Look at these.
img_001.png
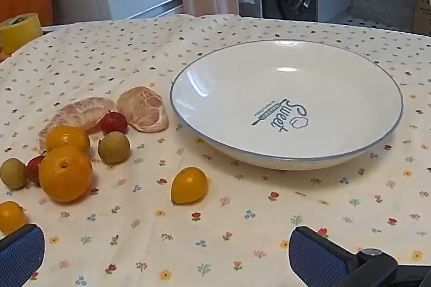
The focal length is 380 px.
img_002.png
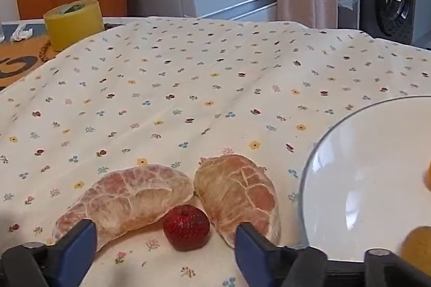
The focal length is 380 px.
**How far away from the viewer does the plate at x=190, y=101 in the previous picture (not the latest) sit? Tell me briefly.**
I'd estimate 0.346 m.

